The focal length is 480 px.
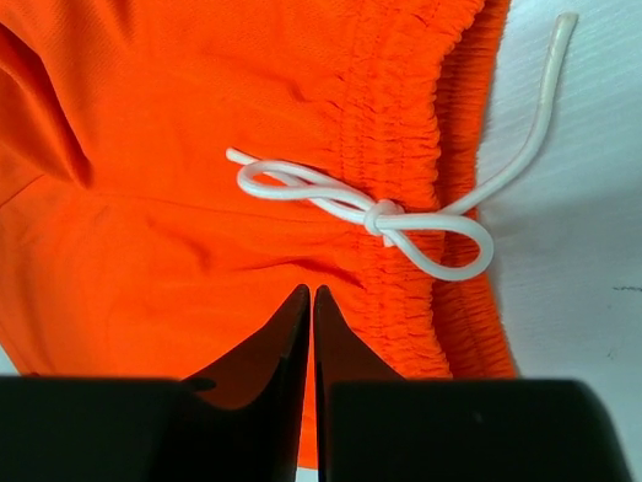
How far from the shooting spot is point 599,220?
0.659 feet

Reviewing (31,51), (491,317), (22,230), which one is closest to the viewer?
(491,317)

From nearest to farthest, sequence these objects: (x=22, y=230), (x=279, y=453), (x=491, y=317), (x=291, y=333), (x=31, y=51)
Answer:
1. (x=279, y=453)
2. (x=291, y=333)
3. (x=491, y=317)
4. (x=31, y=51)
5. (x=22, y=230)

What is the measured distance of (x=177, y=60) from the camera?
0.823 ft

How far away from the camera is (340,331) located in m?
0.106

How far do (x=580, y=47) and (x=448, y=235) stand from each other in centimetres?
9.1

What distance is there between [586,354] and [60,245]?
1.176 feet

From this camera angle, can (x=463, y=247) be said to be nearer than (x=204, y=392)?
No

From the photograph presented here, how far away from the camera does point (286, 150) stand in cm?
24.3

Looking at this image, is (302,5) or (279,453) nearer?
(279,453)

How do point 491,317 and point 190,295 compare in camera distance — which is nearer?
point 491,317

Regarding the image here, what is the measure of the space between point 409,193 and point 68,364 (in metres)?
0.392

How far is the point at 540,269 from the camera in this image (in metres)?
0.222

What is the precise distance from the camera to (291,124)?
9.31 inches

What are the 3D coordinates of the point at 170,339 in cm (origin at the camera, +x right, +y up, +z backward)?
(-10.8, -7.1, -34.6)

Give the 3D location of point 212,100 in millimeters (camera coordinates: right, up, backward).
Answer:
(-56, 73, -252)

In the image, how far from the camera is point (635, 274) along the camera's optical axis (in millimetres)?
204

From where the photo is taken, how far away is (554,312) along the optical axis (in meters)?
0.228

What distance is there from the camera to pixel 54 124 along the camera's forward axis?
297 mm

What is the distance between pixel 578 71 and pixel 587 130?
2.3 centimetres

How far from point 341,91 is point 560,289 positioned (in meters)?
0.137

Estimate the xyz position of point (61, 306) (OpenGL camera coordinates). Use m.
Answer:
(-0.218, -0.055, -0.407)

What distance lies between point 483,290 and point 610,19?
0.402 feet
